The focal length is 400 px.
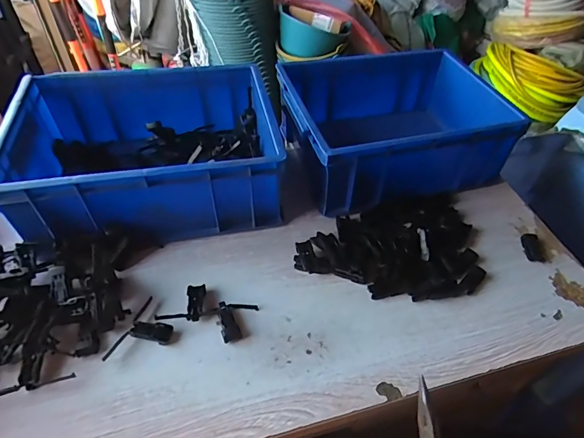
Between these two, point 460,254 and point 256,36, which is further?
point 256,36

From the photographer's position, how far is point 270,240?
22.95 inches

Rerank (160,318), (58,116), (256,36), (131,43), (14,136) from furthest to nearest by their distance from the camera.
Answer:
(131,43)
(256,36)
(58,116)
(14,136)
(160,318)

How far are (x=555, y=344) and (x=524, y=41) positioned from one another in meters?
1.57

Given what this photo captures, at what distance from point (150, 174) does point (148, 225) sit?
8.8cm

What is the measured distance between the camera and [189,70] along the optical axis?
0.66m

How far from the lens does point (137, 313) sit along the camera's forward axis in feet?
1.61

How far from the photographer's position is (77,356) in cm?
45.7

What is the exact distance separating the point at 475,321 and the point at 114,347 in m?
0.42

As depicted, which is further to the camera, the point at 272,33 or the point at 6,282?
the point at 272,33

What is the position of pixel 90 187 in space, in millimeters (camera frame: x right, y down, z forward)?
(-230, -36, 489)

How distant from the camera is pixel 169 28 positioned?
5.257ft

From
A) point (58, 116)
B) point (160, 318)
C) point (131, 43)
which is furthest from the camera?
point (131, 43)

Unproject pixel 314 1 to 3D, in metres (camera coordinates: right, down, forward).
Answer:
(0.095, -0.896, 1.659)

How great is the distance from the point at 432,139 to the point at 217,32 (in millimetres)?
1207

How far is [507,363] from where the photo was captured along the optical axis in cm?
44.7

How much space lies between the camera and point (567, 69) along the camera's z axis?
4.931 feet

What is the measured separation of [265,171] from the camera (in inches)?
20.51

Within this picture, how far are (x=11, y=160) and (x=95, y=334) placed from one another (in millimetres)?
242

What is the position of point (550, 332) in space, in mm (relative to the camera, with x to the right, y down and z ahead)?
(320, 141, 471)

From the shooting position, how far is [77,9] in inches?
71.21

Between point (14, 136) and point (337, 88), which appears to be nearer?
point (14, 136)
